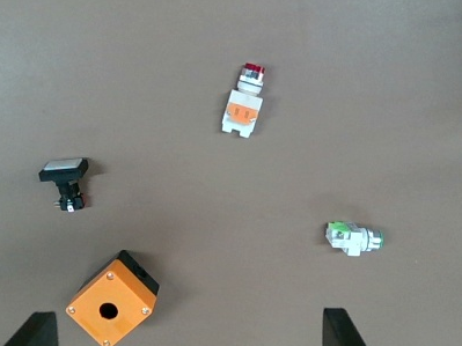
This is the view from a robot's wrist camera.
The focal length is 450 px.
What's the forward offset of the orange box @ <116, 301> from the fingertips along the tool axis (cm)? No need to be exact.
34 centimeters
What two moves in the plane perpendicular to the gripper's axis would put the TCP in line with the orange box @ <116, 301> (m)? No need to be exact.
Left 0.11 meters, down 0.14 meters
